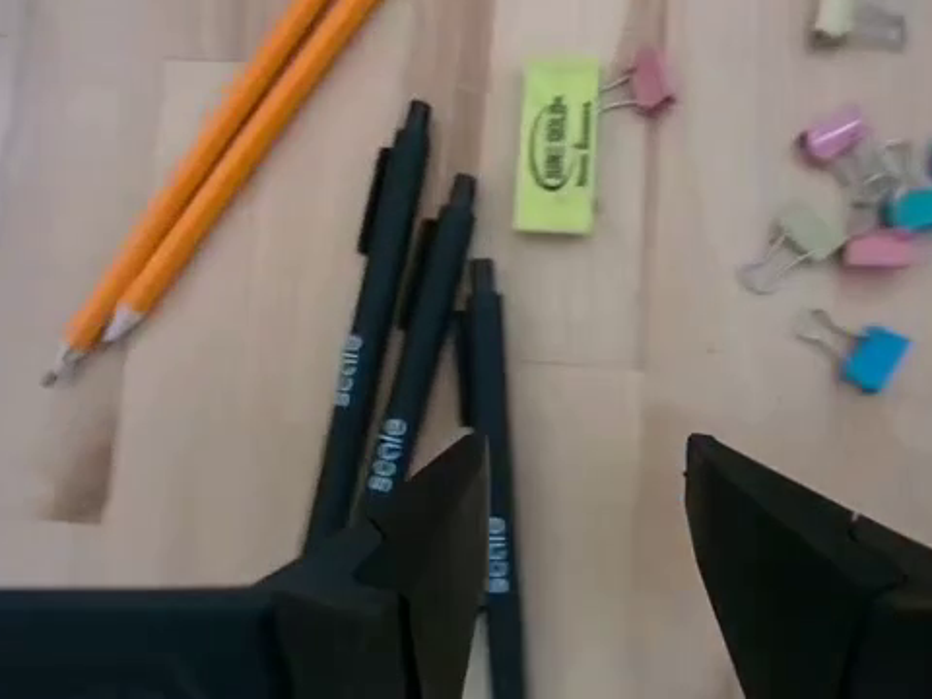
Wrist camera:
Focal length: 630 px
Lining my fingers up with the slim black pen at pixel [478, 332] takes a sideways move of 2 cm to the left.
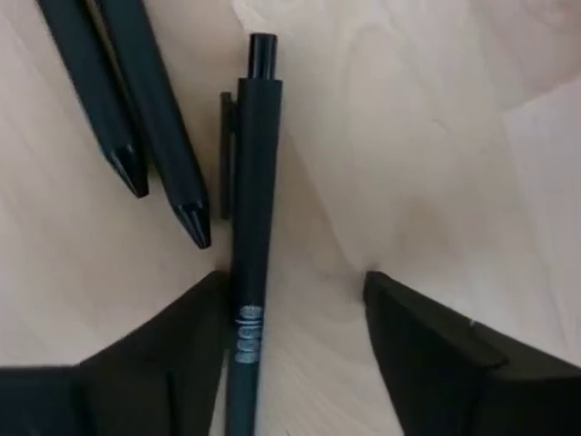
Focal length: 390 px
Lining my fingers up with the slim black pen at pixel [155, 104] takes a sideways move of 3 cm to the left.
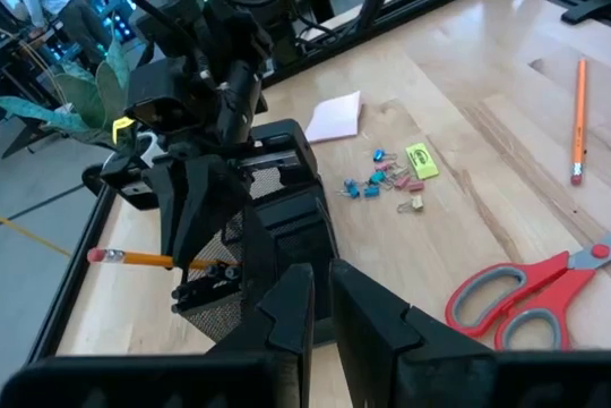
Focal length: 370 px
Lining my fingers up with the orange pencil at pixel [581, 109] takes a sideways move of 27 cm to the right.
